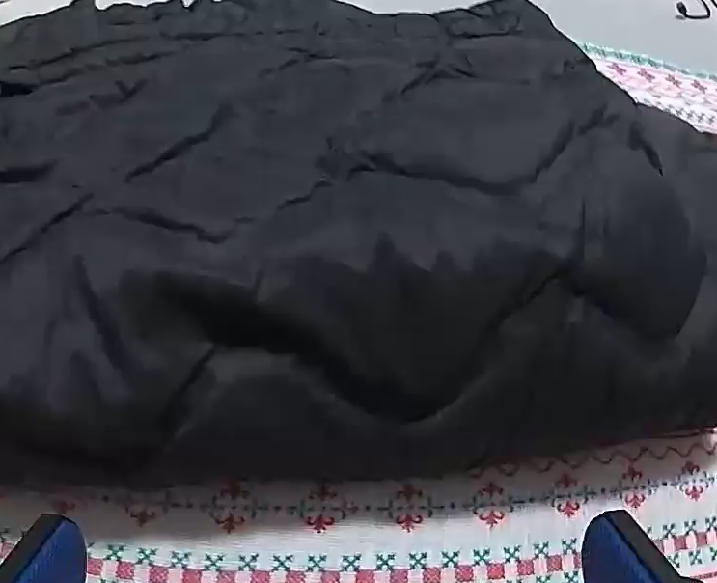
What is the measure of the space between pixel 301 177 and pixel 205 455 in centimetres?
9.3

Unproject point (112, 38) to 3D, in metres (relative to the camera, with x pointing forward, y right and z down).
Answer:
(0.333, -0.155, -0.166)

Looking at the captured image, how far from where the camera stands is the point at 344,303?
0.163 metres

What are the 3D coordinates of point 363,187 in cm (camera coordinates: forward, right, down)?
(18.5, 0.2, -3.3)

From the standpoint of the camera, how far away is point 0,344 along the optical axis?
0.145m

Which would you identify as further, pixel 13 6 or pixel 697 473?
pixel 13 6

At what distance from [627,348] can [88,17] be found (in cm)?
39.6

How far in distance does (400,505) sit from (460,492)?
0.020m

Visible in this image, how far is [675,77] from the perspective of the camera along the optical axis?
416mm

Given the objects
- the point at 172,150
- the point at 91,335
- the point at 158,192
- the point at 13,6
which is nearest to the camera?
the point at 91,335

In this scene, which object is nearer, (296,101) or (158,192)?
(158,192)

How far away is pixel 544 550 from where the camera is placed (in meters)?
0.170

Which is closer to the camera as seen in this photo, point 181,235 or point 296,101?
point 181,235

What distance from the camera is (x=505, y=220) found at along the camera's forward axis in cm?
17.7

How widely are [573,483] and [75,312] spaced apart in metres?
0.168

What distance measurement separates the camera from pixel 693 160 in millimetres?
255

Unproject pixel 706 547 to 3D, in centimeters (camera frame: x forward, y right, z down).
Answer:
(17.1, 12.6, 8.8)

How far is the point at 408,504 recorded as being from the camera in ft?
0.583

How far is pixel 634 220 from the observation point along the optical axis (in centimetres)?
18.3

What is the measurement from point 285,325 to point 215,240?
3.3 cm

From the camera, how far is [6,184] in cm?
20.2

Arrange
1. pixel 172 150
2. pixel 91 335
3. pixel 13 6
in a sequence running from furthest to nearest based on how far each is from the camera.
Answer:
pixel 13 6 > pixel 172 150 > pixel 91 335

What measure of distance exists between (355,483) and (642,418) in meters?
0.101
